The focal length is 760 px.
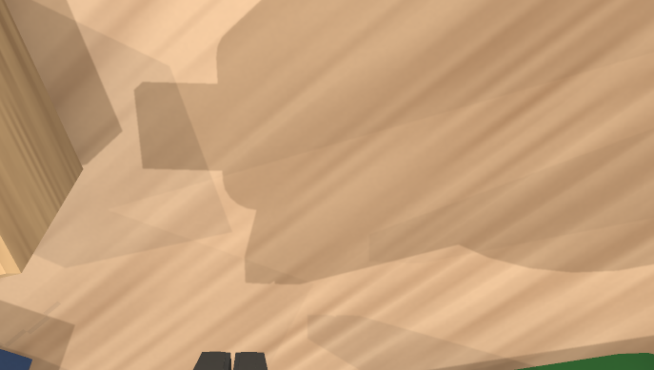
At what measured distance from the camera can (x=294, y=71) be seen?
0.105m

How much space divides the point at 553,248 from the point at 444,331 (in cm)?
2.3

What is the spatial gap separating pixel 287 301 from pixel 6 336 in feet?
0.162

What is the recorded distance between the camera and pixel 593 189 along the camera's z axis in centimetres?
11.5

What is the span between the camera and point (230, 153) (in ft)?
0.367

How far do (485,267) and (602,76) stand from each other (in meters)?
0.035

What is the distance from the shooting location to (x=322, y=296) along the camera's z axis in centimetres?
12.5

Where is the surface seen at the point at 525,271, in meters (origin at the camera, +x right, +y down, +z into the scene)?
(0.032, 0.014, 0.122)

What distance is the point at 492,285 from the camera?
0.406 ft

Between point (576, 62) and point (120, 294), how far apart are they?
3.12 inches

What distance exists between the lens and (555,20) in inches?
4.01

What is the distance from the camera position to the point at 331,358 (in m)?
0.132

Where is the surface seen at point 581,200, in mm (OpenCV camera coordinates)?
(38, 2, 116)

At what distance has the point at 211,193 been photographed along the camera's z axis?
0.378ft

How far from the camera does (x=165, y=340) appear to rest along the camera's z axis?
130mm

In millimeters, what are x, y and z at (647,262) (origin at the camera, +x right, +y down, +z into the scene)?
(51, 12, 121)
